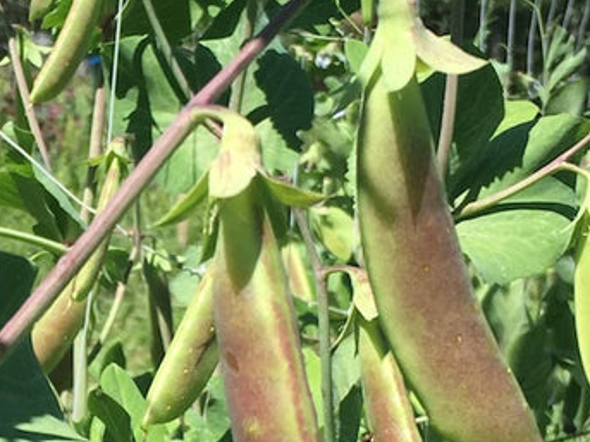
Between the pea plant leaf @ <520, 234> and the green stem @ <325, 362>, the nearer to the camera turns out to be the green stem.
